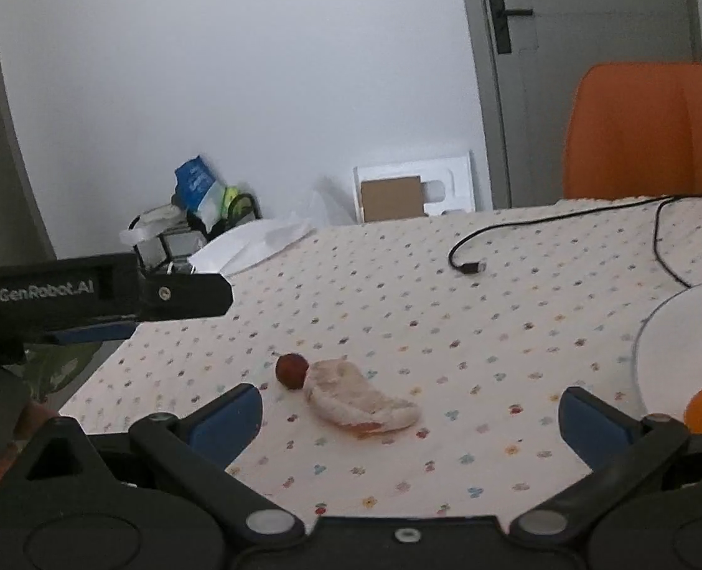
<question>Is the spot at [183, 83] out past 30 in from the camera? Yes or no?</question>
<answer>yes</answer>
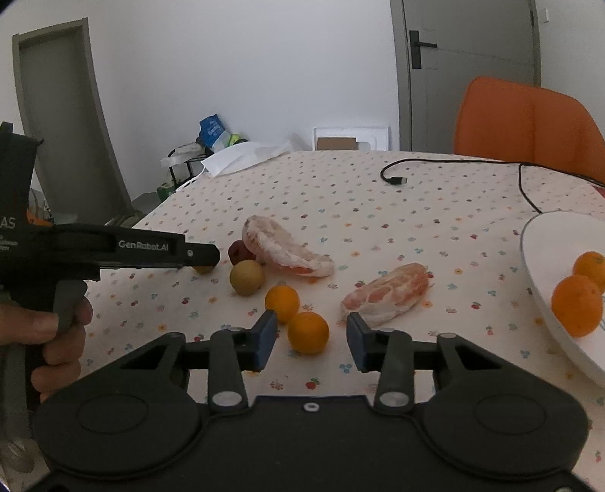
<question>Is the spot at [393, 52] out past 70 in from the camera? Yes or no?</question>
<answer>no</answer>
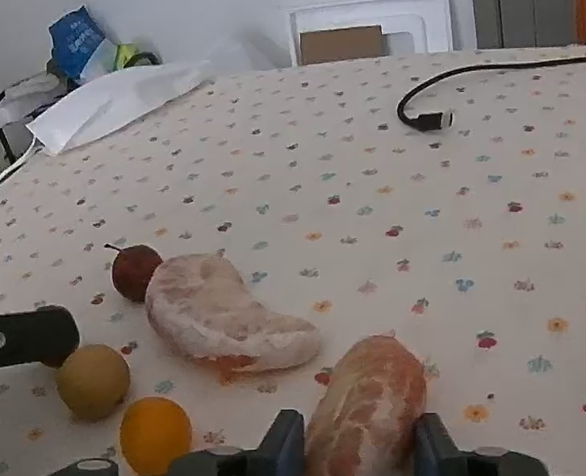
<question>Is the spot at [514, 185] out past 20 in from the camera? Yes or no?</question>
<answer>no</answer>
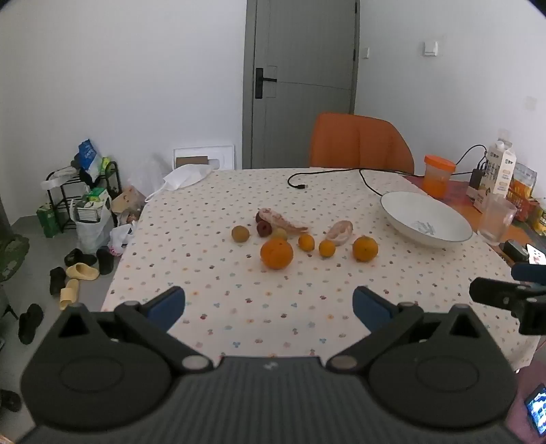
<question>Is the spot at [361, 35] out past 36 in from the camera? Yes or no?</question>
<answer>yes</answer>
